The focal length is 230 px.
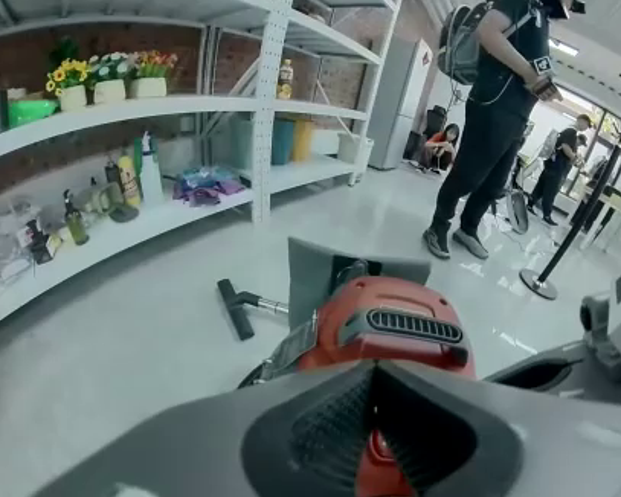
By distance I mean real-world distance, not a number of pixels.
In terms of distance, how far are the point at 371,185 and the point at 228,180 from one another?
52.19 inches

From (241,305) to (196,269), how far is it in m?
0.296

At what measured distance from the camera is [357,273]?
1.071 ft

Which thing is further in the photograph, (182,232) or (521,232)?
(521,232)

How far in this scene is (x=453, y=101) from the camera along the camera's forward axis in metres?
3.163

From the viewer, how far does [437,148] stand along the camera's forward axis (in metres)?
2.592

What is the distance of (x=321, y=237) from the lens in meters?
1.167

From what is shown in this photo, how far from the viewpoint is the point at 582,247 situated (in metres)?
1.584

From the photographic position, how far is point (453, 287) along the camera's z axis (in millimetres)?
914

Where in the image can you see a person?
(499, 92)

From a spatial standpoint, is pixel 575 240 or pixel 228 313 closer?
pixel 228 313

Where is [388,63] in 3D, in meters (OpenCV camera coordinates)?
(0.666, -1.897, 1.903)

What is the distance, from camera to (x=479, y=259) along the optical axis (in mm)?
1134

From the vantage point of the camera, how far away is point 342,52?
1.320 m

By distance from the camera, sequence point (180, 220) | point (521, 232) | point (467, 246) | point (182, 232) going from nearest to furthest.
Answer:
1. point (180, 220)
2. point (182, 232)
3. point (467, 246)
4. point (521, 232)

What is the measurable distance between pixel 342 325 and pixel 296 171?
4.338ft

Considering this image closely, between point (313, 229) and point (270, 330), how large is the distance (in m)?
0.639

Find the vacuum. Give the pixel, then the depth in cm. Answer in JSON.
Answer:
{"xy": [391, 325], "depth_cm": 19.4}

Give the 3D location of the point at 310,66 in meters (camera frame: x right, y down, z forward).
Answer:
(-0.079, -1.478, 1.658)
